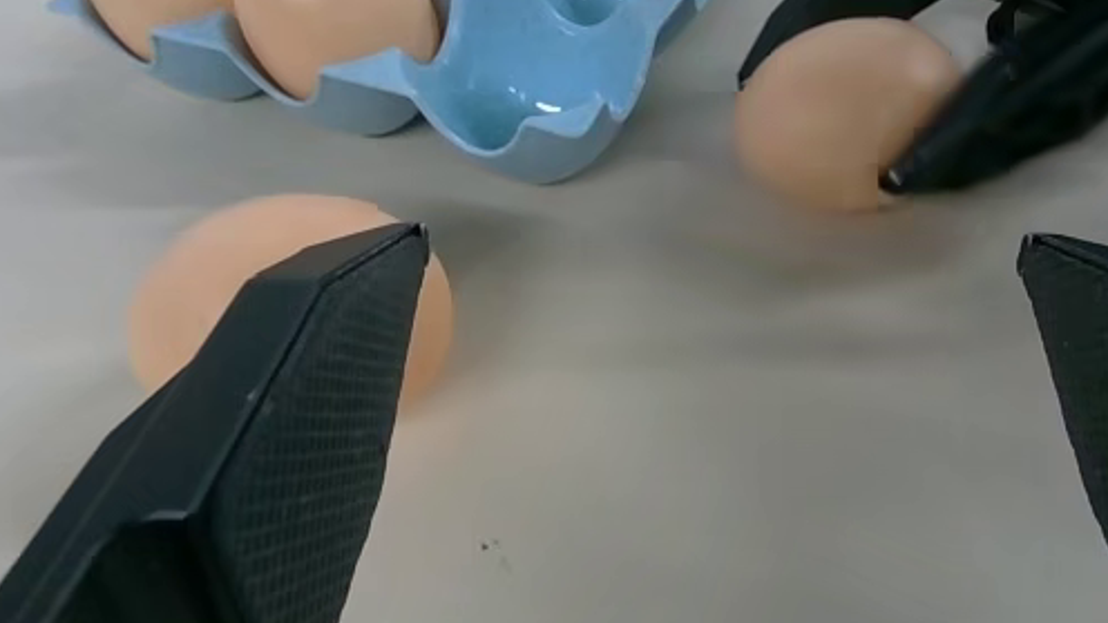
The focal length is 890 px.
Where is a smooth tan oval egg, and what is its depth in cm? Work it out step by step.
Pixel: (838, 99)
Edge pixels: (783, 195), (891, 20)
Apparent size = sqrt((891 - 783)**2 + (195 - 20)**2) = 206 px
Real size ~ 4.1 cm
Depth = focal length * real size / apparent size = 890 * 4.1 / 206 = 17.7 cm
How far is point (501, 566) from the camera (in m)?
0.130
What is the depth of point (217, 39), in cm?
20.1
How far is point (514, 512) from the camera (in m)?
0.137
